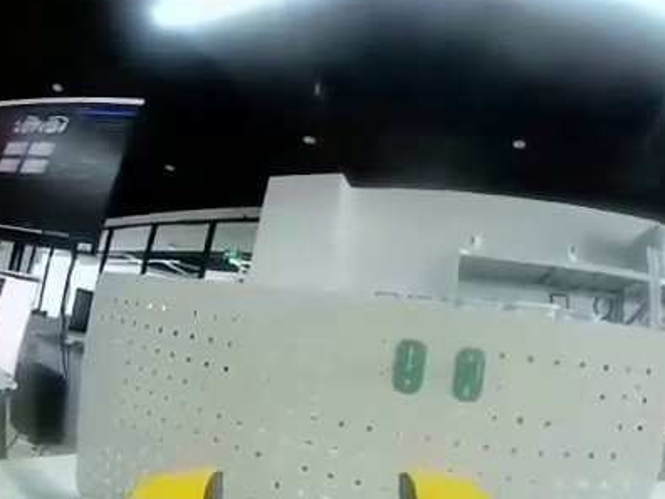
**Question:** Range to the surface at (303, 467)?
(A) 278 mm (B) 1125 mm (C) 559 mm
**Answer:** A

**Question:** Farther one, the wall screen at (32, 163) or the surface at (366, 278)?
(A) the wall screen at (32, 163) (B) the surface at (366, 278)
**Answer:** B

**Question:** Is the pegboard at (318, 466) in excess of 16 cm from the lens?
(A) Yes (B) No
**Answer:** A

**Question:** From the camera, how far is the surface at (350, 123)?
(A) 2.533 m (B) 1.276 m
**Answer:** A

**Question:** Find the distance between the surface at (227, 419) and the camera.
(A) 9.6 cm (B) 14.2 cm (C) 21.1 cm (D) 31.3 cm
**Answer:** D

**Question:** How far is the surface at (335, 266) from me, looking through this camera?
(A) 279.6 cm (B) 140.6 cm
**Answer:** A

